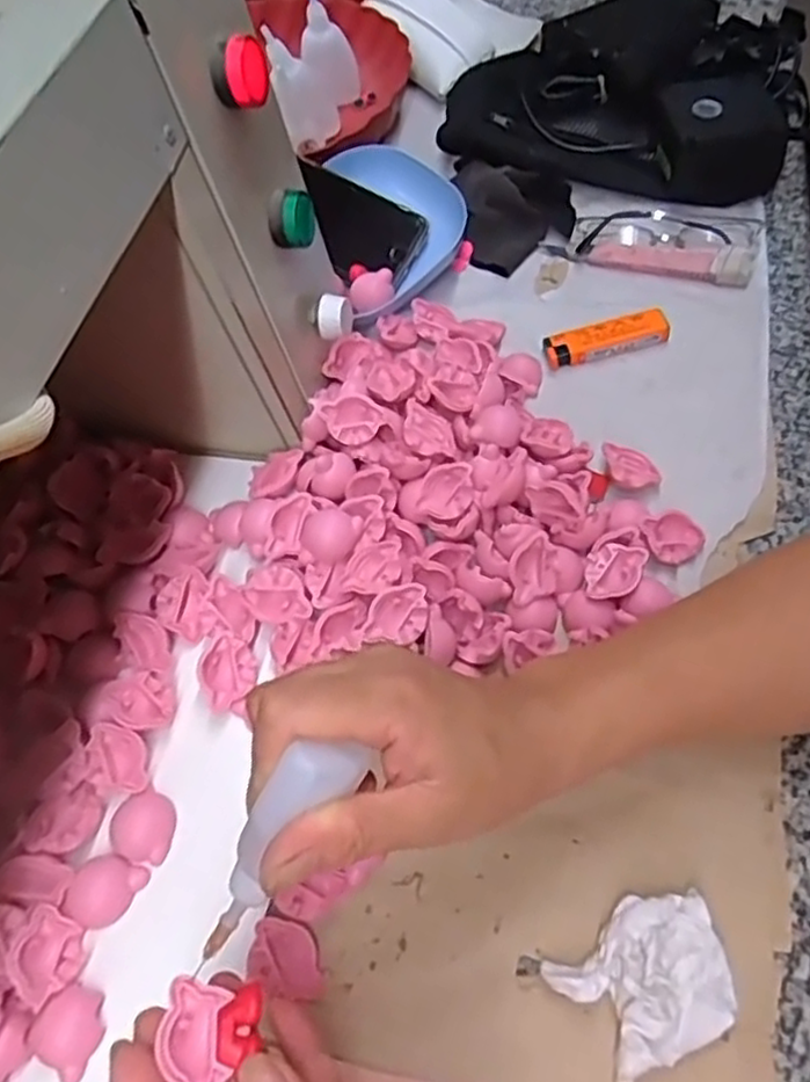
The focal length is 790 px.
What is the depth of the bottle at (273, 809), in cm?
24.9
